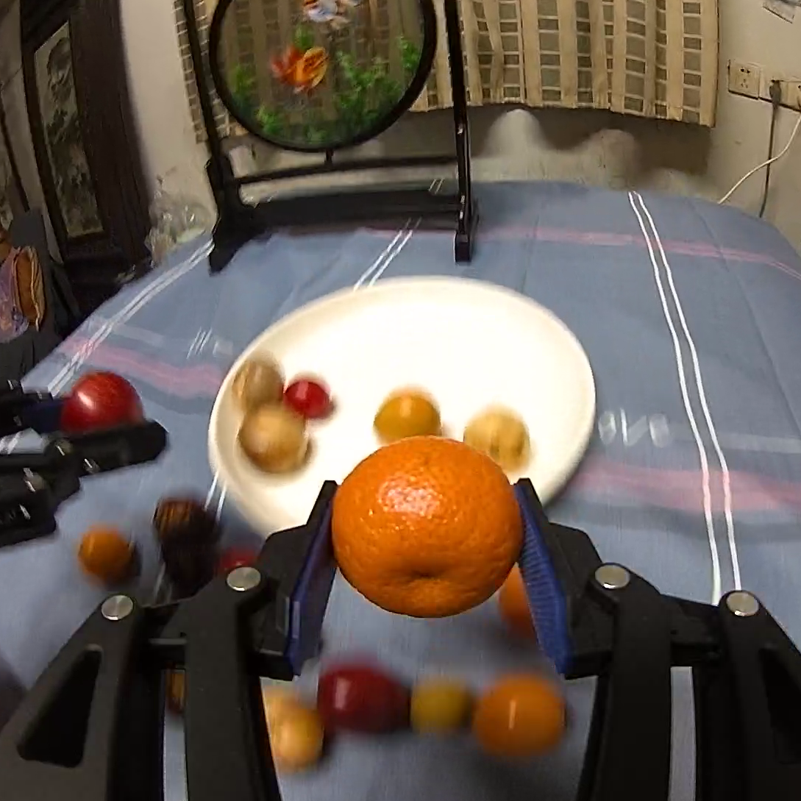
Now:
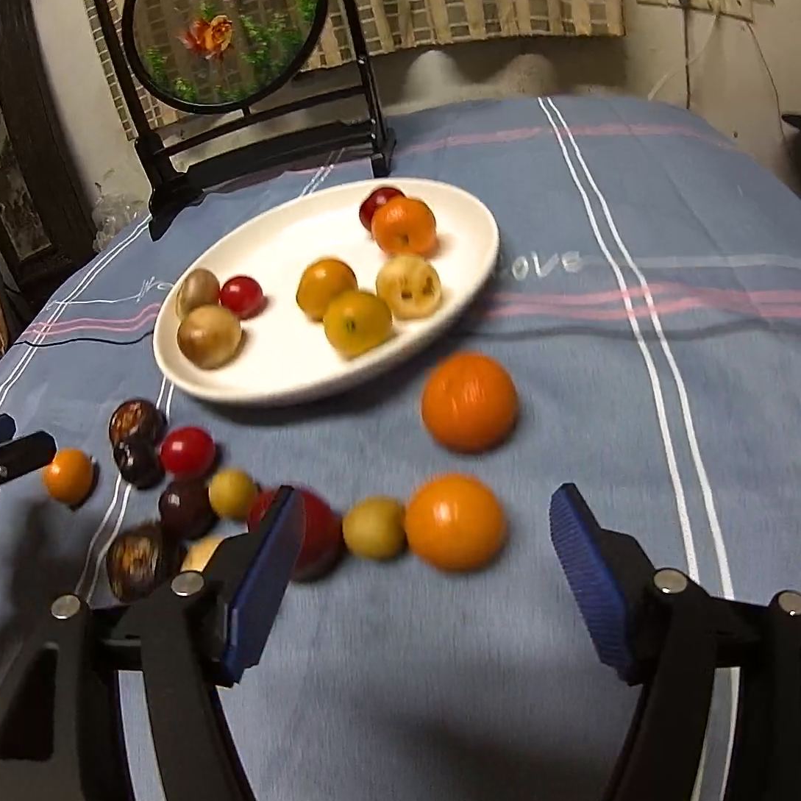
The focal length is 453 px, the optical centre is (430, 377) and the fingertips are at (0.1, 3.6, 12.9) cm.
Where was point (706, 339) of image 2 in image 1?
[771, 543]
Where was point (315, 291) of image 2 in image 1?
[397, 426]
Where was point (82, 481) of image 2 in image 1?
[120, 560]
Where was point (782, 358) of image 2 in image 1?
out of view
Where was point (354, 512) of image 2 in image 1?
[423, 694]
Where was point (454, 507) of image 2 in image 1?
[522, 707]
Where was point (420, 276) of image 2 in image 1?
[513, 439]
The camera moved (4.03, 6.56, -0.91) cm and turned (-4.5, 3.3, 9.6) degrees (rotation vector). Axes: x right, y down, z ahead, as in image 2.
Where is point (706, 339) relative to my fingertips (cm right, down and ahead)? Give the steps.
Same point in image 1: (771, 543)
Lens distortion: too large to triangulate
Estimated depth ≈ 21.6 cm
Right of the camera ≈ 15.2 cm
Down from the camera ≈ -2.1 cm
From the fingertips = (right, down, depth) − fingertips = (15.2, -2.1, 21.6) − (0.1, 3.6, 12.9) = (15.1, -5.7, 8.7) cm
Between the fingers? no
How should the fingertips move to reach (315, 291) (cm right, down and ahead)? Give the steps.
Same point in image 1: (397, 426)
Lens distortion: small
With the camera's turn undone = (397, 426) rotated by (4.5, -3.3, -9.6) degrees = (377, 398)
Parallax in y = 398 − 291 = 107 px
Pixels from centre = 398 − 377 = 21 px
Depth = (focal length × move down − pixels from centre × move ahead) ÷ parallax = (453 × 6.56 − 21 × (-0.91)) ÷ 107 = (2971.68 − (-19.11)) ÷ 107 = 2990.79 ÷ 107 = 28.0 cm
Right of the camera ≈ -7.3 cm
Down from the camera ≈ -5.5 cm
From the fingertips = (right, down, depth) − fingertips = (-7.3, -5.5, 28.0) − (0.1, 3.6, 12.9) = (-7.4, -9.1, 15.1) cm
Between the fingers? no
